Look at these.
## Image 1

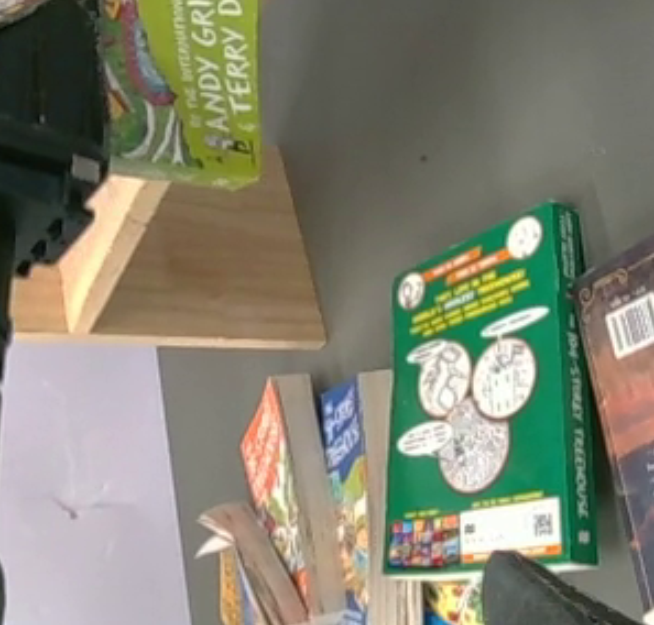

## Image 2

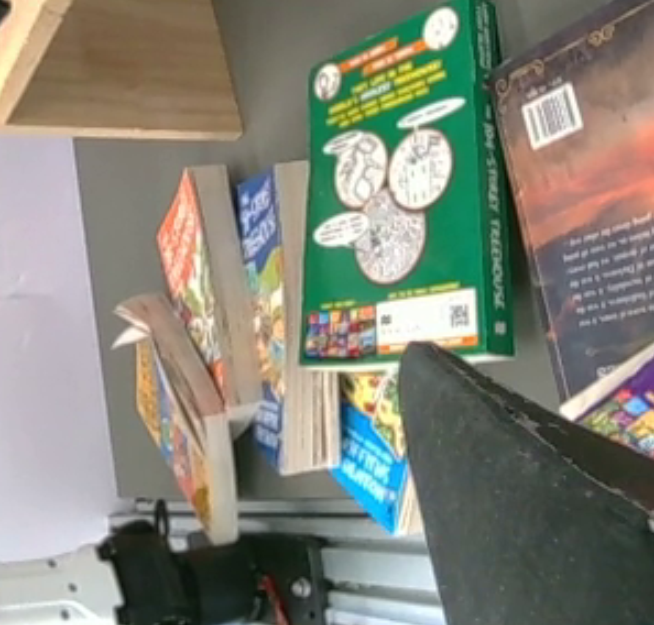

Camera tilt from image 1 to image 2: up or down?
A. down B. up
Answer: A
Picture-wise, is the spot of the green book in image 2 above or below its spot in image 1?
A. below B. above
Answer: B
